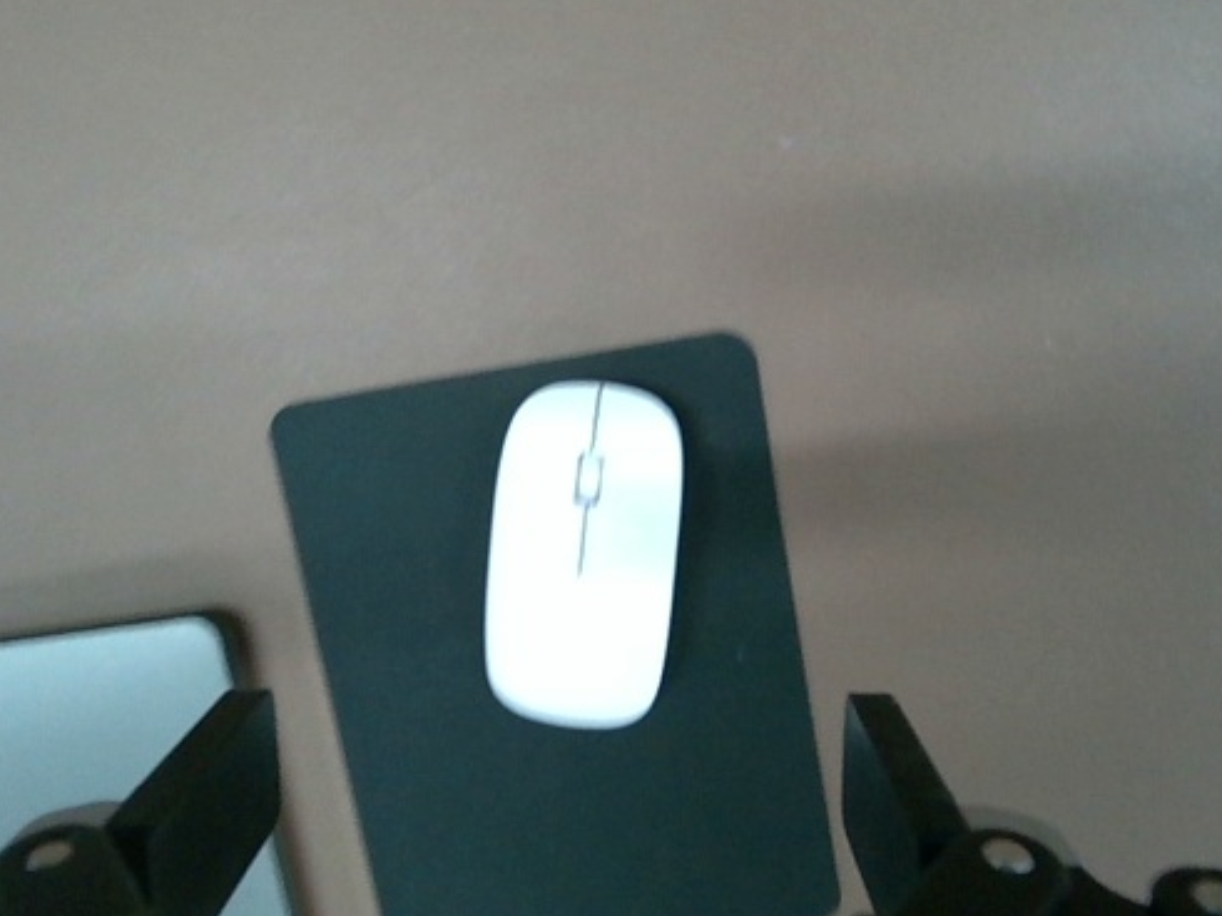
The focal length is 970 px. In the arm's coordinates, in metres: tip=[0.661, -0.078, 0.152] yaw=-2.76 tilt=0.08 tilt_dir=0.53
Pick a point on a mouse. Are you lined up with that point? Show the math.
Mouse: at (588, 506)
Spot straight below the gripper: (620, 537)
Gap right in the picture ≈ -0.010 m
Gap up in the picture ≈ 0.010 m
Picture right, in the arm's axes = (cos(yaw), sin(yaw)) = (cos(-2.76), sin(-2.76)) = (-0.928, -0.372)
Picture up, in the arm's axes = (-sin(yaw), cos(yaw)) = (0.372, -0.928)
Move = gap right × picture right + gap up × picture up = -0.010 × (-0.928, -0.372) + 0.010 × (0.372, -0.928) = (0.013, -0.006) m
Target = tip + move = (0.661, -0.078) + (0.013, -0.006) = (0.674, -0.084) m
Distance to move = √(0.013² + (-0.006)²) = 0.014 m
Lined up (within 0.02 m)? 0.014 < 0.02, so yes
